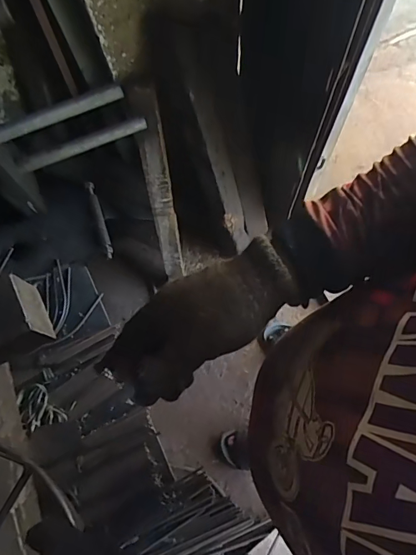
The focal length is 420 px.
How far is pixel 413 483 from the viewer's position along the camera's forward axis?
7.87 inches

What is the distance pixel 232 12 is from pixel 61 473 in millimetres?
969

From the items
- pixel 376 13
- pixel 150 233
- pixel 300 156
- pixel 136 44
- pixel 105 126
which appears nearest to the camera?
pixel 376 13

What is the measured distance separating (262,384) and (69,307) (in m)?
0.687

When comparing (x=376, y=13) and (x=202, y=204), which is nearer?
(x=376, y=13)

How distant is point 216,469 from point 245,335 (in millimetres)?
1018

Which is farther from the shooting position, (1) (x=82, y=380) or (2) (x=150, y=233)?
(2) (x=150, y=233)

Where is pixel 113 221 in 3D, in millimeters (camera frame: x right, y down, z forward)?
(-273, -162, 1211)

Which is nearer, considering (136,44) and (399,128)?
(136,44)

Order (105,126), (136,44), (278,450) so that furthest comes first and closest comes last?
(105,126) → (136,44) → (278,450)

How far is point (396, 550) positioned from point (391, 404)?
73 mm

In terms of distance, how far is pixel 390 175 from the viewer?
0.322m

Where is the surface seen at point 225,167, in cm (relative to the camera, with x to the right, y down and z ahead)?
(4.4, -27.8, 105.7)

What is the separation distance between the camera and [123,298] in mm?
1291

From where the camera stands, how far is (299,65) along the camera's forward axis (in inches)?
33.68

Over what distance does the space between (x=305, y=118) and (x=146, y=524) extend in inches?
37.05

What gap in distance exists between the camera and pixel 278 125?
1.041 metres

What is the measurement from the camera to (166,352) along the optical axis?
12.30 inches

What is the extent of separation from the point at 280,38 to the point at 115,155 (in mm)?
531

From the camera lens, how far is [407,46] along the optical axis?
64.83 inches

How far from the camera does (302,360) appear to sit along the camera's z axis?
308 mm

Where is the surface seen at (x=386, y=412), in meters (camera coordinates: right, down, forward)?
(0.102, 0.077, 0.238)

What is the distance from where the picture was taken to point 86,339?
2.976 ft
